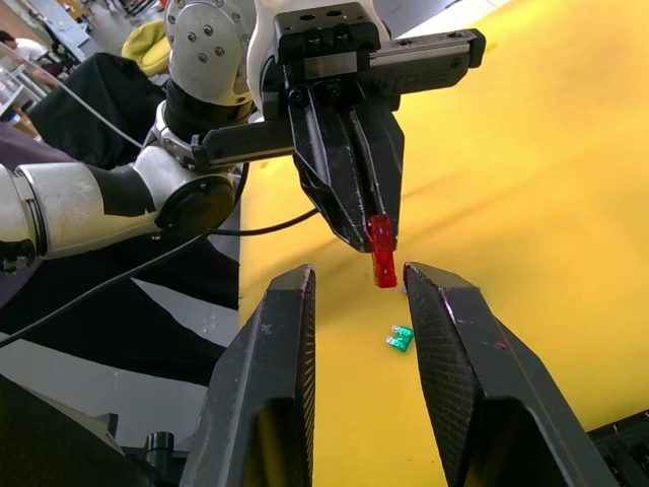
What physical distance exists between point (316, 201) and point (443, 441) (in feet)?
0.278

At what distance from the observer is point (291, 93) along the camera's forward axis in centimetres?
14.5

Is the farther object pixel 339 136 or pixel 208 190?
pixel 208 190

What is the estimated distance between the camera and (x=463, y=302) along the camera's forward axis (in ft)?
0.238

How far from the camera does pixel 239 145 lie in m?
0.168

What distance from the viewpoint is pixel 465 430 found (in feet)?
0.205

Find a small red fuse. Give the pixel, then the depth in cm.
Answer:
[382, 253], 10.5 cm

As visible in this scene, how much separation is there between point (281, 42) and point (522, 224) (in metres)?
0.236

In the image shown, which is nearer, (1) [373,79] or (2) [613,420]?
(1) [373,79]

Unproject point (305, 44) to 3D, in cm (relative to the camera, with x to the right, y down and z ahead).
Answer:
(-0.6, -6.6, 13.5)

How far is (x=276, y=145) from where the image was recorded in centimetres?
17.0

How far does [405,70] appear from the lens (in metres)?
0.157

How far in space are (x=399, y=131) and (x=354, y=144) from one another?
16 millimetres

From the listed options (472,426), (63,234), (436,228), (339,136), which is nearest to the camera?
(472,426)

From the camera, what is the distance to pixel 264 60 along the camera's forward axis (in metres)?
0.164

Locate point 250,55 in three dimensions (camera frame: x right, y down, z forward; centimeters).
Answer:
(-3.1, -7.9, 17.0)

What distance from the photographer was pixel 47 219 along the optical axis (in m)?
0.254
